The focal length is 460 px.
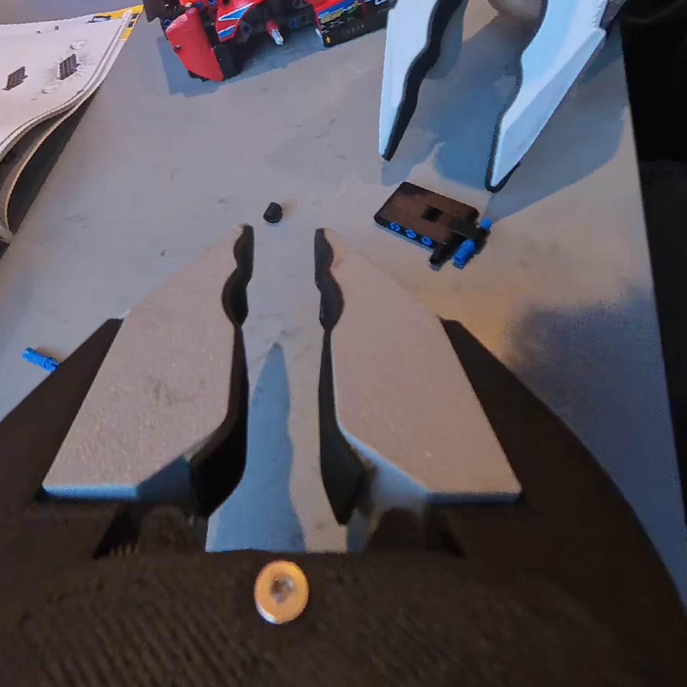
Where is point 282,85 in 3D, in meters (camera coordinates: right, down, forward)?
(-0.040, -0.167, 0.268)

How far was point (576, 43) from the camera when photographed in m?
0.163

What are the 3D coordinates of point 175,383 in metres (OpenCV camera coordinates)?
(-0.030, 0.006, 0.079)

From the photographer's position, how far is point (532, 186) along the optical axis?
21.1 cm

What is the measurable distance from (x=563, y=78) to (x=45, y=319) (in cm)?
25.1

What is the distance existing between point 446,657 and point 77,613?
0.038 meters

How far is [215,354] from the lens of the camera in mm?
85

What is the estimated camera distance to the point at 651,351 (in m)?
0.176

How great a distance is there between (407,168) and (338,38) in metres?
0.128

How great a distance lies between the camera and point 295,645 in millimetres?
51

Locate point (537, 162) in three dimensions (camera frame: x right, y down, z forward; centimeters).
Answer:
(8.9, -8.7, 21.7)

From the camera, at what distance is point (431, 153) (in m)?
0.228

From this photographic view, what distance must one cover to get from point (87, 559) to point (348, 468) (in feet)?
0.123

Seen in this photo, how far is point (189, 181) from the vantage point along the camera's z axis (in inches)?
9.49

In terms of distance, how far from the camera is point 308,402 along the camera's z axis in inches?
7.11

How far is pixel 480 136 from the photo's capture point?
8.99 inches
